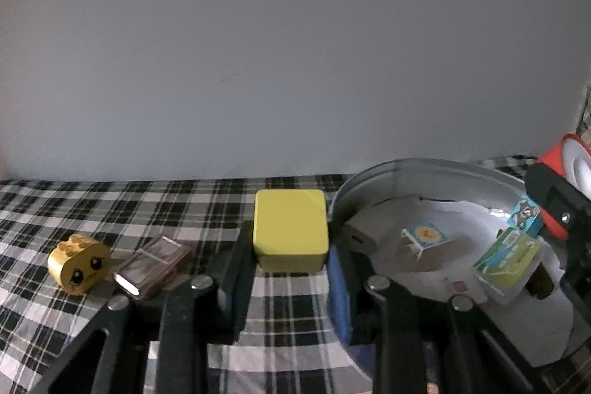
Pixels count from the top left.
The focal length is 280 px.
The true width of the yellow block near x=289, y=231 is 0.03 metres.
